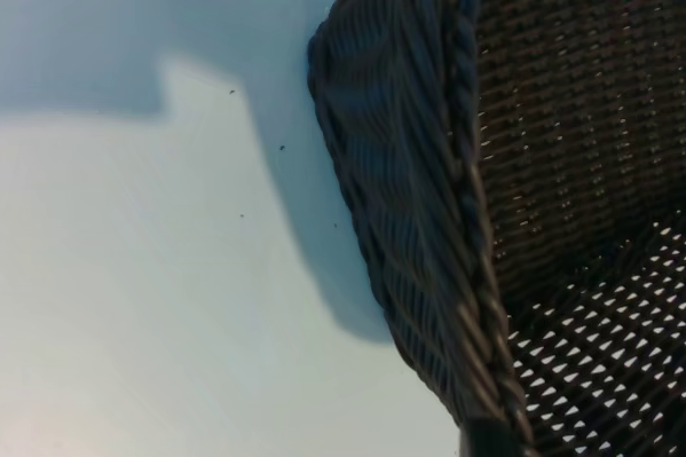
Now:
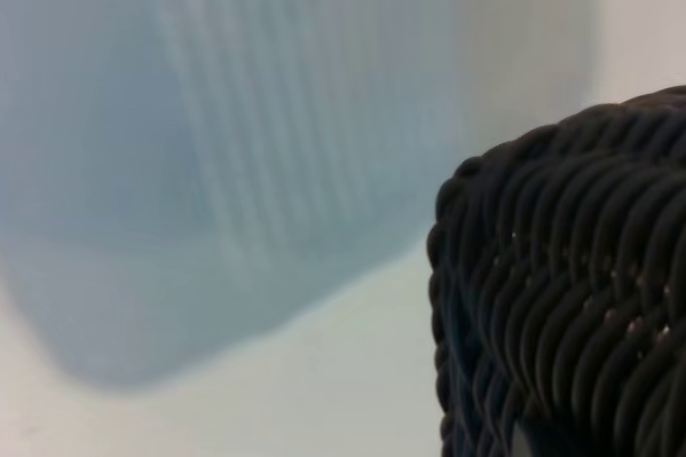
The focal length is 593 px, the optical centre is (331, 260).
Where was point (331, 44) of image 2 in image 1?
out of view
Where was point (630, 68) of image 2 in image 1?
out of view
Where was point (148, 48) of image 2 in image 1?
out of view
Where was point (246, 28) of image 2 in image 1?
out of view
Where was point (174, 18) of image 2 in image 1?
out of view
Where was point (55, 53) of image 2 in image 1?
out of view
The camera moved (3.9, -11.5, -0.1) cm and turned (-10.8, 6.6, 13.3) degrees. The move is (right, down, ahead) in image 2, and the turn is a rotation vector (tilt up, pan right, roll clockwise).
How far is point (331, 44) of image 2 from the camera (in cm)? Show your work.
In image 1: out of view, so can't triangulate
Depth by eye ≈ 25.6 cm
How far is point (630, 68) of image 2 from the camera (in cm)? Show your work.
In image 1: out of view, so can't triangulate
Depth by eye ≈ 36.5 cm
